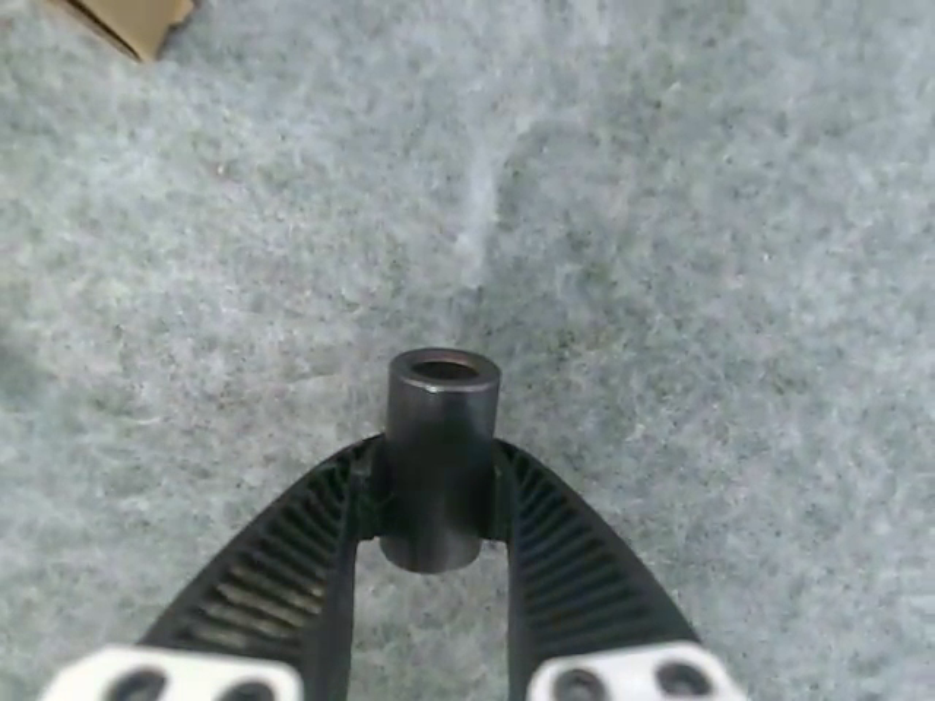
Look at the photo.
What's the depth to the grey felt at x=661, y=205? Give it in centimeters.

The grey felt at x=661, y=205 sits about 14.3 centimeters away.

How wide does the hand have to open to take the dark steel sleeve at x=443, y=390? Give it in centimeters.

Somewhere near 1.9 centimeters.

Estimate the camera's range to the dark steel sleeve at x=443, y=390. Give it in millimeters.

Approximately 109 millimeters.

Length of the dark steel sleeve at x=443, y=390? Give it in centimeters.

Around 4.0 centimeters, longest side.

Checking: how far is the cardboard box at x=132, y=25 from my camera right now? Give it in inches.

4.7 inches from the camera.

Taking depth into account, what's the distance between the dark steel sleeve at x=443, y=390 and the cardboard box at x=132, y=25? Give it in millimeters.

87 millimeters or so.

